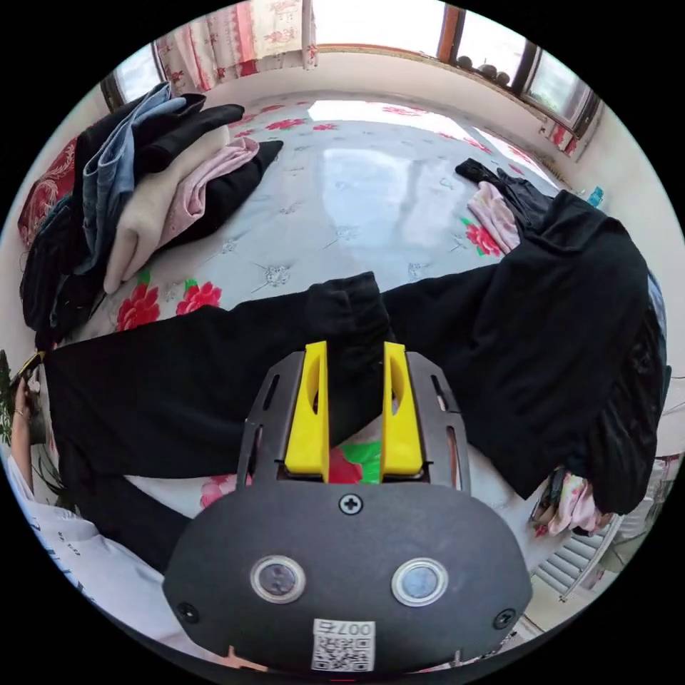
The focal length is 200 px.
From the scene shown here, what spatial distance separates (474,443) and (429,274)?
220mm

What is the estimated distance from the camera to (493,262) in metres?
0.26

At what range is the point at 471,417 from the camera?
0.19 m

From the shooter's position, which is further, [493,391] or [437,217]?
[437,217]

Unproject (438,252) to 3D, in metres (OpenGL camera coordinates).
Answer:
(0.139, 0.144, -0.257)

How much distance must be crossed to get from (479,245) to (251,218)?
38.5cm

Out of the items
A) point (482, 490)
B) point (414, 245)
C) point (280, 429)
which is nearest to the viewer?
point (280, 429)

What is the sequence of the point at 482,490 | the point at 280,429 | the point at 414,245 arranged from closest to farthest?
1. the point at 280,429
2. the point at 482,490
3. the point at 414,245

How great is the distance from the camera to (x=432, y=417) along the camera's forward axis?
0.235ft

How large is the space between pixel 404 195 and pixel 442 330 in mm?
272

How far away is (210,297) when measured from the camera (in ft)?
0.78

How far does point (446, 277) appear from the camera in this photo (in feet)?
0.73

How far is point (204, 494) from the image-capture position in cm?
17.5

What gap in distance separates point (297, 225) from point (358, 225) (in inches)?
3.61

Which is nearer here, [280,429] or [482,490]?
[280,429]

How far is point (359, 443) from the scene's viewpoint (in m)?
0.20

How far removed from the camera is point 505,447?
17.8cm

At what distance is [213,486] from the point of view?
0.18 metres

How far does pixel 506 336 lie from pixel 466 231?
196mm

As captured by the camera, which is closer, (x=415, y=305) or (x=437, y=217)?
(x=415, y=305)

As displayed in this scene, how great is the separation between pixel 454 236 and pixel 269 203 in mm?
319

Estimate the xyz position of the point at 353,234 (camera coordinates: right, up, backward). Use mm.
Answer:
(13, 166, -262)

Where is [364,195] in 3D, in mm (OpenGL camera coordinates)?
(34, 268, -288)
